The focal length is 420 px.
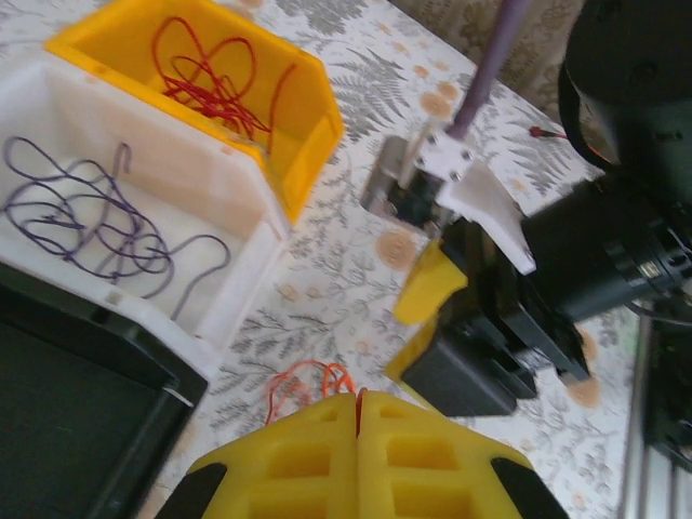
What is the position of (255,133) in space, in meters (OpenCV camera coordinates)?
(-0.082, -0.111, 0.368)

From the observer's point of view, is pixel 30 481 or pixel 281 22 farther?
pixel 281 22

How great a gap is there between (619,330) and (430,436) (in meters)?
0.432

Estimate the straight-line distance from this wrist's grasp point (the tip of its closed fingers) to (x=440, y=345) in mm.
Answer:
96

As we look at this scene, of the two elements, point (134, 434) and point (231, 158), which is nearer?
point (134, 434)

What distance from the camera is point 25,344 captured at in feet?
0.783

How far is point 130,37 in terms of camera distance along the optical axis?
11.93 inches

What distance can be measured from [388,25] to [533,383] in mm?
495

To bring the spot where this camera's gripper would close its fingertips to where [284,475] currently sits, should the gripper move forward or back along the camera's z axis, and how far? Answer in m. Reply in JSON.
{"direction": "back", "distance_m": 0.022}

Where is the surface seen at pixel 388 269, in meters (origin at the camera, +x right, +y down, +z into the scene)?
(0.033, 0.008, 0.357)

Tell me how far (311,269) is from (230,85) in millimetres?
176

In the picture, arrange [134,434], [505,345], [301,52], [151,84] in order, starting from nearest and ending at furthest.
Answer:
[505,345] → [134,434] → [301,52] → [151,84]

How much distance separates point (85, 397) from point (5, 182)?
0.141m

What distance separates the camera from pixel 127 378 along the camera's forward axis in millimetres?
248

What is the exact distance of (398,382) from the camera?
21.2 cm

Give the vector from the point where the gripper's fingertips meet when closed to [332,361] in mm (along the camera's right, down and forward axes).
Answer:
(-14, 38, 208)

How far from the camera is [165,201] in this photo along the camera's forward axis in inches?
12.22

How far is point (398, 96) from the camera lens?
0.472 m

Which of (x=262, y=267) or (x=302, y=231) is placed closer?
(x=262, y=267)

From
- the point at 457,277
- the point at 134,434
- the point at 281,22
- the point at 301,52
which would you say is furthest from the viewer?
the point at 281,22

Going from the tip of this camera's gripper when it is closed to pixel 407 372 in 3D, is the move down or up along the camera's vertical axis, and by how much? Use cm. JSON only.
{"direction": "down", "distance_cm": 1.9}

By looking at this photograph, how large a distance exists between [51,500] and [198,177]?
19.6 cm

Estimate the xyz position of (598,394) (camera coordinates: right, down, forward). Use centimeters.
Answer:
(22.1, 11.9, 37.1)

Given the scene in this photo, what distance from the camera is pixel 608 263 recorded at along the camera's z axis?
0.559 ft

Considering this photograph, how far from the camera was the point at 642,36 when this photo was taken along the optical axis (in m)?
0.113

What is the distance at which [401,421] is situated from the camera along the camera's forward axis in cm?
7.7

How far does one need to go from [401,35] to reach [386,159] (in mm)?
442
